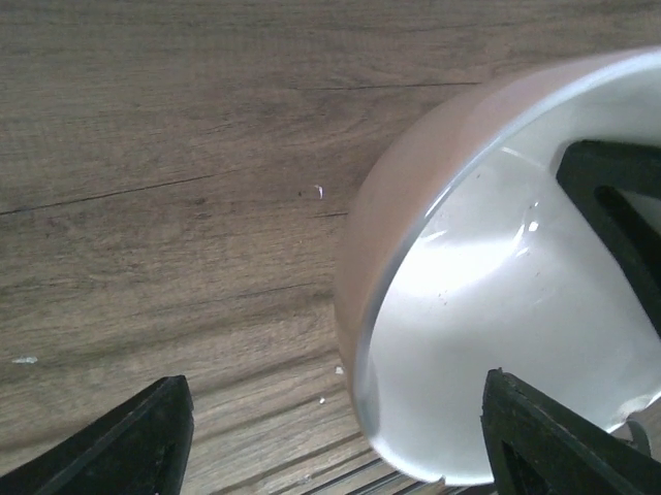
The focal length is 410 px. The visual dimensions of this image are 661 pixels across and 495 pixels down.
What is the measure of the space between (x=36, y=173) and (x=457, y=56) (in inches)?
12.20

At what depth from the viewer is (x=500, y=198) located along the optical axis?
0.141m

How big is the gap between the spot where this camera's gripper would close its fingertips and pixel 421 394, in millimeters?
36

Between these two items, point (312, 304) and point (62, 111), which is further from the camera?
point (312, 304)

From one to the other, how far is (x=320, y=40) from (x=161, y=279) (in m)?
0.194

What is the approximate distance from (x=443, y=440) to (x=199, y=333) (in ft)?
0.571

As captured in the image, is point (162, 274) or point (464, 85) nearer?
point (162, 274)

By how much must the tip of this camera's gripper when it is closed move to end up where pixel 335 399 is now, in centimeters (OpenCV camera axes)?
(0.0, 6.9, 18.6)

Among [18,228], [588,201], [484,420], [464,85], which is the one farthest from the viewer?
[464,85]

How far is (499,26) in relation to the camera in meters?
0.353

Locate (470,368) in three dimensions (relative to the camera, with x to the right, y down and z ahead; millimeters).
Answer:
(44, 38, 130)

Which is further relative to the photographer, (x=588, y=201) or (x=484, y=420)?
(x=588, y=201)

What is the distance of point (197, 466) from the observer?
0.243 metres

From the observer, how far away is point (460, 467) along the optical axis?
0.358 ft

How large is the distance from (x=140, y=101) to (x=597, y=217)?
236mm

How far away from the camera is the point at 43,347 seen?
0.697 feet

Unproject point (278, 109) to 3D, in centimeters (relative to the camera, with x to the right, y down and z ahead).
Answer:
(-3.8, -9.4, 26.9)

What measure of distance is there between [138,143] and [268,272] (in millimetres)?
108

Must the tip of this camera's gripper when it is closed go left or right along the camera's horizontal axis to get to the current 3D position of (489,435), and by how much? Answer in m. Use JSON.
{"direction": "right", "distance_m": 0.034}

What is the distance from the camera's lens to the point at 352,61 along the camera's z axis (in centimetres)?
29.2

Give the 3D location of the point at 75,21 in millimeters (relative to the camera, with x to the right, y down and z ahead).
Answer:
(-143, -127, 222)

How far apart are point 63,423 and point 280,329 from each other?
0.128 m

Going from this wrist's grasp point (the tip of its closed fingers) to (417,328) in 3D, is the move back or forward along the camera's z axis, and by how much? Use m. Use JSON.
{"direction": "forward", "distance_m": 0.038}

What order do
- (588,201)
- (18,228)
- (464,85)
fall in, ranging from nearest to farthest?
1. (588,201)
2. (18,228)
3. (464,85)

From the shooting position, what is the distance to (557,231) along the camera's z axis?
0.151 m

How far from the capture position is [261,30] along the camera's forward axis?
0.265 meters

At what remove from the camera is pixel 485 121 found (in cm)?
7.0
